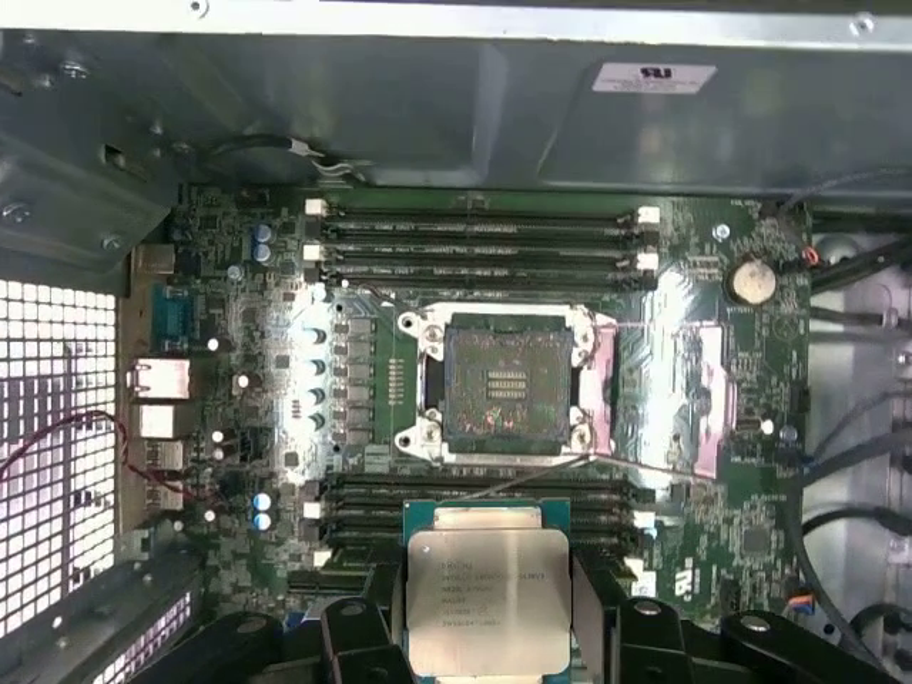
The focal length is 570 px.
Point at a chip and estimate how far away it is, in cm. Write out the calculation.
Location: (508, 378)
Opposite edges: (445, 390), (571, 392)
Size in the image = sqrt((571 - 445)^2 + (392 - 390)^2) = 126 px
Actual size: about 5.8 cm
Distance = focal length * actual size / size in the image = 570 * 5.8 / 126 = 26.2 cm
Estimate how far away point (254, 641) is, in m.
0.095
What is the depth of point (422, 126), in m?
0.189
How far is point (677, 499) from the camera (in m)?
0.267
